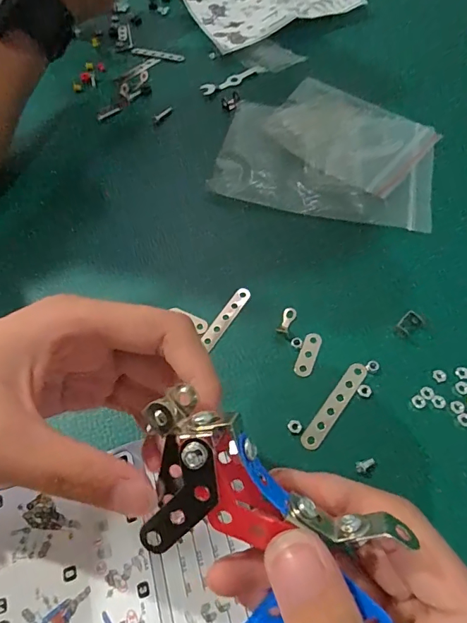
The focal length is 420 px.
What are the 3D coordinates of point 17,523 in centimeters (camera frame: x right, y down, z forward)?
(-10.8, 10.6, 21.2)

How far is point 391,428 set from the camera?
23.1cm

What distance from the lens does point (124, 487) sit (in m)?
0.136

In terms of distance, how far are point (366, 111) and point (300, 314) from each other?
0.639ft

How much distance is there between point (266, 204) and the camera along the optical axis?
0.318 m

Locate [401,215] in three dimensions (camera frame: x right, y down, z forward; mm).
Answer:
(119, -68, 300)

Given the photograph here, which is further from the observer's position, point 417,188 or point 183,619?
point 417,188

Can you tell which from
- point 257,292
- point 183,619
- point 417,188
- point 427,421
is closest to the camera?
point 183,619

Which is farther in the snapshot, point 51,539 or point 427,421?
point 427,421

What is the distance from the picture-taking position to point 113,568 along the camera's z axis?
200 mm

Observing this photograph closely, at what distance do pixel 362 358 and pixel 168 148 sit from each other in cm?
23.4

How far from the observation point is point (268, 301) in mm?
277

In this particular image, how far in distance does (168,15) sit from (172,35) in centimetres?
4.7

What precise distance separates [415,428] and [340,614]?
0.486 feet

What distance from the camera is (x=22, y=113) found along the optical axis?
1.110 ft

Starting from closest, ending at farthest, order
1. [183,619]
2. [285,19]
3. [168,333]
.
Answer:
[168,333] → [183,619] → [285,19]

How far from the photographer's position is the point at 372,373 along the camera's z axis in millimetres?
246

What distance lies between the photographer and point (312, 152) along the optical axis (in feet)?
1.071

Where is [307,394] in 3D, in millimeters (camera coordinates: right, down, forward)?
(42, 48, 243)

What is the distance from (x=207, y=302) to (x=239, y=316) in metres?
0.024

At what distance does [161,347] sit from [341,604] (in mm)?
90

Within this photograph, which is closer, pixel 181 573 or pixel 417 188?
pixel 181 573

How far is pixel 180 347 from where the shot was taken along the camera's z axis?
0.149 metres
